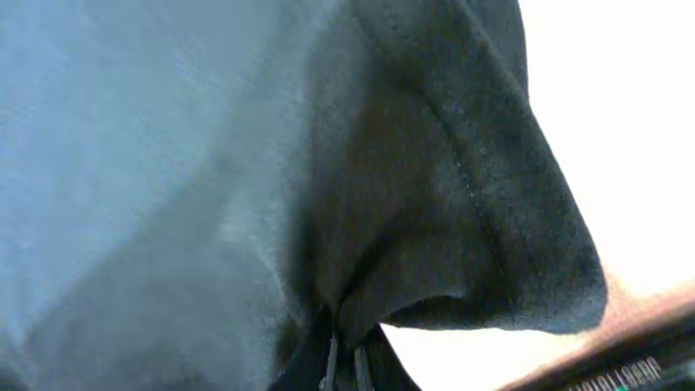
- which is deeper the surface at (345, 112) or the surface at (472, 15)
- The surface at (345, 112).
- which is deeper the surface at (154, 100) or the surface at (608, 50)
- The surface at (154, 100).
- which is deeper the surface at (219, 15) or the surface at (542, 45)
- The surface at (219, 15).
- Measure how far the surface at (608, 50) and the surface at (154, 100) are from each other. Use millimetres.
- 204 mm.
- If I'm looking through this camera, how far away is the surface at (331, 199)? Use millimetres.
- 158 mm.
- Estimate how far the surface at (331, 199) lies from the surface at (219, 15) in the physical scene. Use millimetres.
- 96 mm.
